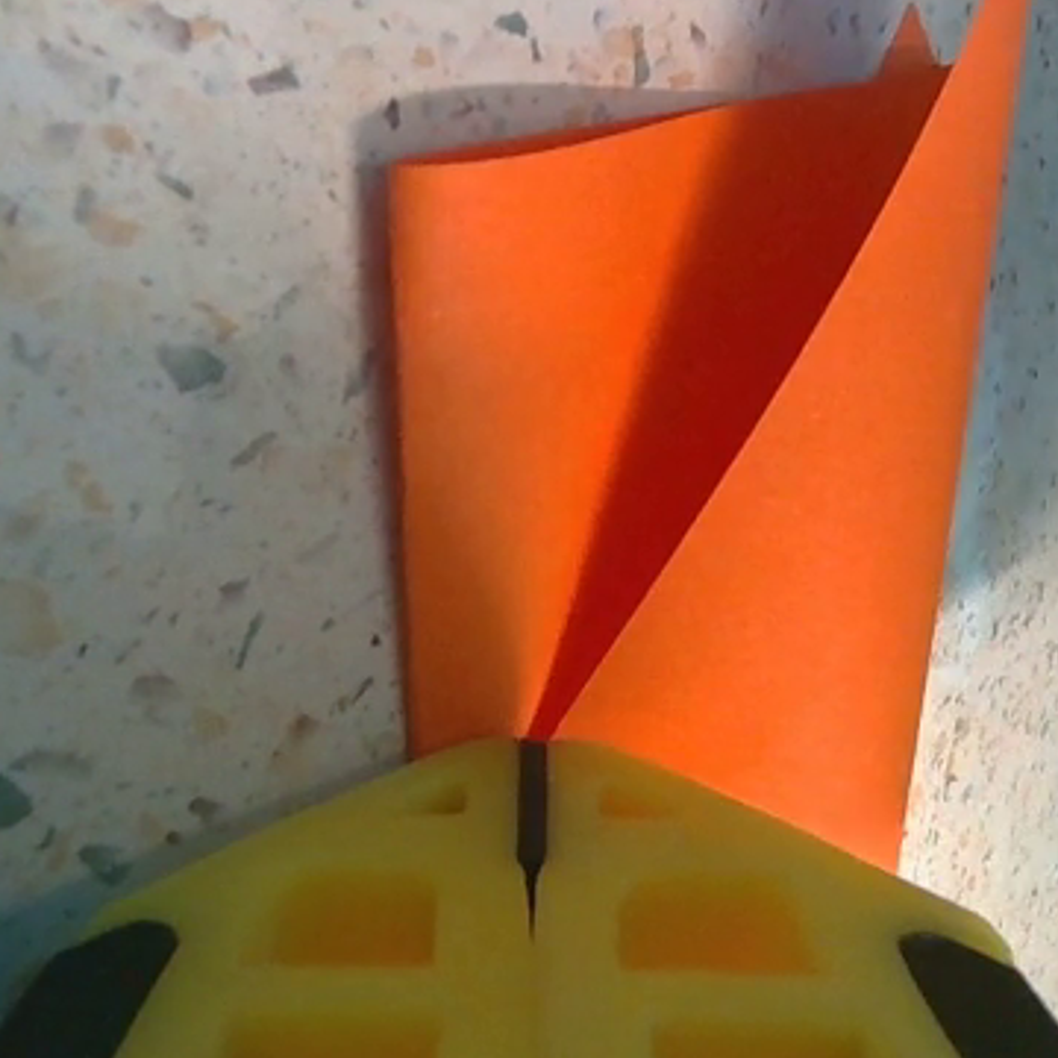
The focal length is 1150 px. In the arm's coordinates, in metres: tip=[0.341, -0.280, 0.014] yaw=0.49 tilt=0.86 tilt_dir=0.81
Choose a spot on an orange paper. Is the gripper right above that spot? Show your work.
Orange paper: pixel (686, 336)
Spot straight below the gripper: (498, 781)
Error right in the picture ≈ 0.019 m
Error up in the picture ≈ 0.036 m
Picture right, in the arm's axes = (cos(yaw), sin(yaw)) = (cos(0.49), sin(0.49)) = (0.882, 0.471)
Picture up, in the arm's axes = (-sin(yaw), cos(yaw)) = (-0.471, 0.882)
Move = error right × picture right + error up × picture up = 0.019 × (0.882, 0.471) + 0.036 × (-0.471, 0.882) = (0.000, 0.041) m
Goal = tip + move = (0.341, -0.280) + (0.000, 0.041) = (0.341, -0.239) m
Length of the move = √(0.000² + 0.041²) = 0.041 m
Lined up (within 0.02 m)? 0.041 ≥ 0.02, so no
